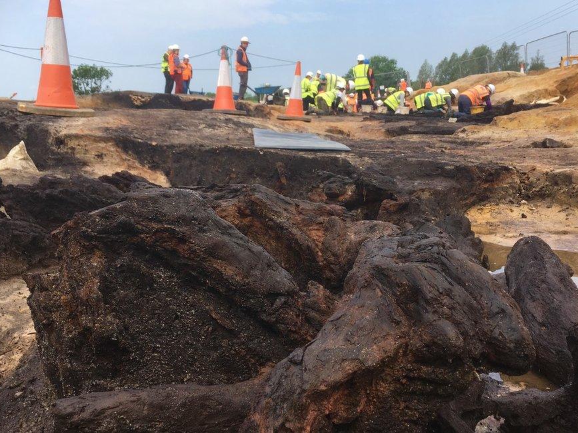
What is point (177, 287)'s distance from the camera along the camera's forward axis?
229 centimetres

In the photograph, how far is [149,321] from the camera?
224 centimetres

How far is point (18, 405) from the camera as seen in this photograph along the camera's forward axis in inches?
93.8

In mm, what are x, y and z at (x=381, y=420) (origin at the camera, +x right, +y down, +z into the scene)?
(298, 660, 1656)

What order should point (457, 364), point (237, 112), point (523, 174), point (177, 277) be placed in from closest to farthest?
point (457, 364) → point (177, 277) → point (523, 174) → point (237, 112)

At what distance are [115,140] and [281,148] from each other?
192 centimetres

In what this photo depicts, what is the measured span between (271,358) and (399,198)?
2.47 meters

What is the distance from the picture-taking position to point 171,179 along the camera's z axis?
18.9 feet

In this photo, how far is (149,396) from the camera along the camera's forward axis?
1980 mm

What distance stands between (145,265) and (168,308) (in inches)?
8.4

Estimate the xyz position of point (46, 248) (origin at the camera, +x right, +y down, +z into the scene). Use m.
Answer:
(-1.72, 0.23, 3.66)

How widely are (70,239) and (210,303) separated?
26.7 inches

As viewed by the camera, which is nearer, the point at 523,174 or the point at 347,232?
the point at 347,232

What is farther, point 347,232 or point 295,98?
point 295,98

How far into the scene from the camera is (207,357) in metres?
2.29

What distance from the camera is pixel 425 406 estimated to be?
5.54ft

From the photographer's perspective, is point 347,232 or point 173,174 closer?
point 347,232

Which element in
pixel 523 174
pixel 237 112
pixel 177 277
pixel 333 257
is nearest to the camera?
pixel 177 277

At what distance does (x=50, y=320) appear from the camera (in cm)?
219

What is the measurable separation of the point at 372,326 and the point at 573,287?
1.79 metres

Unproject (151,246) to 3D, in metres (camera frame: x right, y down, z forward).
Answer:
(-0.61, 0.13, 2.28)

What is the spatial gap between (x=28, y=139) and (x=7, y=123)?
43 cm

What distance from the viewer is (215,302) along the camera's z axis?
91.2 inches
